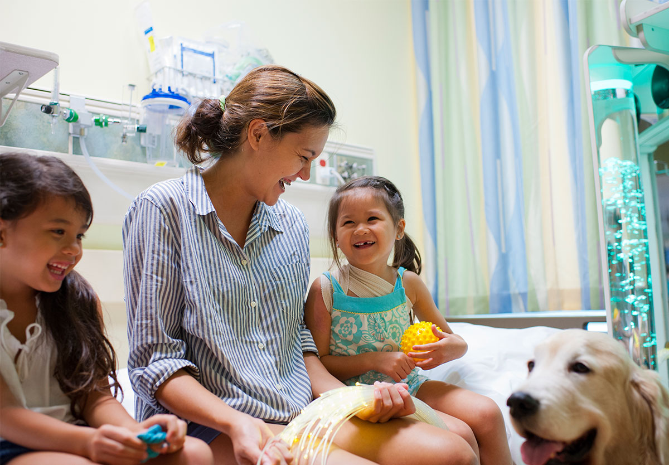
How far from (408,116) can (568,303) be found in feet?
4.37

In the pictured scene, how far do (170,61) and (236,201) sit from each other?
1096mm

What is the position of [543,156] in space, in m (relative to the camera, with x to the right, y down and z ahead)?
(0.89, -0.32, 2.36)

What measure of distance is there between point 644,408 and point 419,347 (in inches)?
25.0

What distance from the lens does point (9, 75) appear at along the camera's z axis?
46.3 inches

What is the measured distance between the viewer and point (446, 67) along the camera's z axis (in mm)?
2785

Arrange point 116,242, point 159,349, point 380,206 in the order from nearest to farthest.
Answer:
1. point 159,349
2. point 380,206
3. point 116,242

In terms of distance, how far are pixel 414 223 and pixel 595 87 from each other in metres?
1.73

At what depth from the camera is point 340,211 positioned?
155cm

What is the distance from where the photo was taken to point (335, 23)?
9.18 feet

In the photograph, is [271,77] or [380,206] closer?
[271,77]

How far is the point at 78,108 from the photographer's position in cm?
192

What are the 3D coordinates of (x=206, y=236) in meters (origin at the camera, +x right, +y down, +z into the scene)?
(-0.27, 0.01, 1.16)

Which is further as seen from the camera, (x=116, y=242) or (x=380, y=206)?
(x=116, y=242)

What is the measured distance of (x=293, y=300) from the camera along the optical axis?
1.28 meters

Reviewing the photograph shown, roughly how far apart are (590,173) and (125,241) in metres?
1.78

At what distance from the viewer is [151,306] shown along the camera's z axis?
1041 mm

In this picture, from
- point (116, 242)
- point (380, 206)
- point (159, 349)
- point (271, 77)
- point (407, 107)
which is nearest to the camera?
point (159, 349)

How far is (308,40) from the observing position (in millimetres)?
2684

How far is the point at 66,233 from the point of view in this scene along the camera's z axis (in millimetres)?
870

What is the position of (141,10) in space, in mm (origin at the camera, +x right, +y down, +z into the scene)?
(-737, -848, 2123)

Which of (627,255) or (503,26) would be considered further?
(503,26)

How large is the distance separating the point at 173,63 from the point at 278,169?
1.11 m
